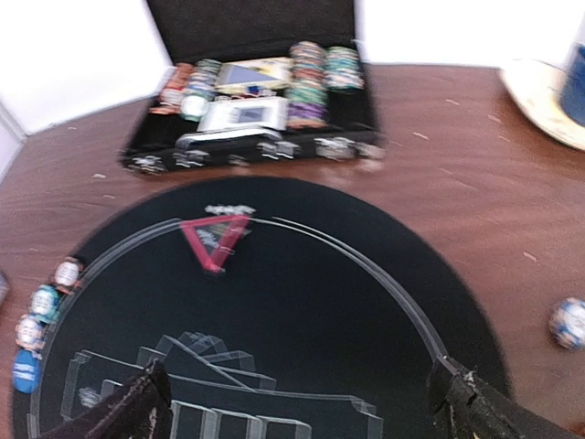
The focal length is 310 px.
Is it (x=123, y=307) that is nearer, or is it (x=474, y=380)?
(x=474, y=380)

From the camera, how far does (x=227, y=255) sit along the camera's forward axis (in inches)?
10.40

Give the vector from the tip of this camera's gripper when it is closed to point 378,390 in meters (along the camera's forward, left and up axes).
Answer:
(0.098, -0.056, -0.068)

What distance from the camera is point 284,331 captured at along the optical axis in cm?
22.5

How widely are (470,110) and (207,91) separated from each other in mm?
337

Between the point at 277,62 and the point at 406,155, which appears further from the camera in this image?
the point at 277,62

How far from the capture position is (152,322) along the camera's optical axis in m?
0.242

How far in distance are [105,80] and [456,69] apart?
0.591m

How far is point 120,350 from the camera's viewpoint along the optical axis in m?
0.229

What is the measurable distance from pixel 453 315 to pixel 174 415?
0.231 metres

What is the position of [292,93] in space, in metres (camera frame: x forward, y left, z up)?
(0.328, 0.006, 0.138)

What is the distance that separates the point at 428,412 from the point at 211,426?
158 millimetres

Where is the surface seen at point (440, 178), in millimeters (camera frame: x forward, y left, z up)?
(281, -140, 38)

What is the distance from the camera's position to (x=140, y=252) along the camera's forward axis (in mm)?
283

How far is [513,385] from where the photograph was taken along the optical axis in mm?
171

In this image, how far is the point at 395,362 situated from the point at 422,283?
0.066 m

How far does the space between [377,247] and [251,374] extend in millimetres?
143

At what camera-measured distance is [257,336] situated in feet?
0.740

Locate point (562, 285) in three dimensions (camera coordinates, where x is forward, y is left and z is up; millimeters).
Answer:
(201, -236, -61)

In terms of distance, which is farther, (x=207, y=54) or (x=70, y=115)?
(x=70, y=115)

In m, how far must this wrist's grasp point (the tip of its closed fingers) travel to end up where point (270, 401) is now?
0.132

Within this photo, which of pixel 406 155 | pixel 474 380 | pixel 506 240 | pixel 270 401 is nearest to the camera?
pixel 474 380

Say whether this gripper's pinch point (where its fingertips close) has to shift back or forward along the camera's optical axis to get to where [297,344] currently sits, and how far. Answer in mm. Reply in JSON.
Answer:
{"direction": "forward", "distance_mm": 126}

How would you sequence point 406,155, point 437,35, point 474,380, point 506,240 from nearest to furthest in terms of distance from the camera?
point 474,380 → point 506,240 → point 406,155 → point 437,35

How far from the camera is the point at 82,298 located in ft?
0.864

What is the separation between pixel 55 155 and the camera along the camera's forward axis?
42.9 centimetres

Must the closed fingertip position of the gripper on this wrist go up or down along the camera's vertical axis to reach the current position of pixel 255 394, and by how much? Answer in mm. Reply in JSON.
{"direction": "down", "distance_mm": 75}
